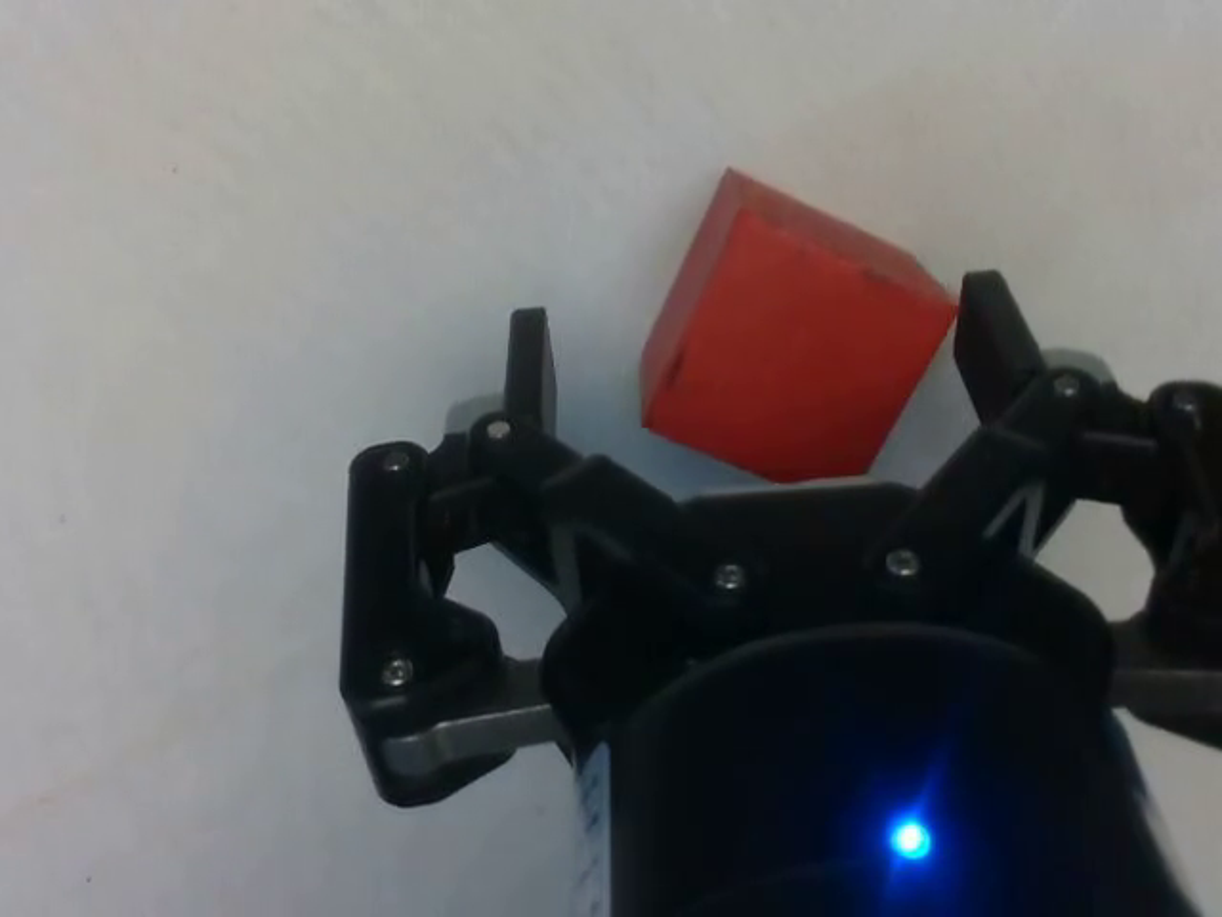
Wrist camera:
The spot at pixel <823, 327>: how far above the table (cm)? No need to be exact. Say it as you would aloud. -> Six centimetres.
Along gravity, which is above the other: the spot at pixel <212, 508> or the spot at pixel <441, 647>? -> The spot at pixel <441, 647>.
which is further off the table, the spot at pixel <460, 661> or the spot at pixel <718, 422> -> The spot at pixel <460, 661>.
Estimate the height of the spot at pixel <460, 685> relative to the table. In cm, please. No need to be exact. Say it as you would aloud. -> Fifteen centimetres.
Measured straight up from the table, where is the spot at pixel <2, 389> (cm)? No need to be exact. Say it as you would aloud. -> Zero centimetres.
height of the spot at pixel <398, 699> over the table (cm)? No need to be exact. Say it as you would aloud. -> Fifteen centimetres.
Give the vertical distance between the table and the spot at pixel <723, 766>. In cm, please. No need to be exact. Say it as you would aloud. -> Eighteen centimetres.
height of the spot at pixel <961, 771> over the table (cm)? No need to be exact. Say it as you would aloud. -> Nineteen centimetres.
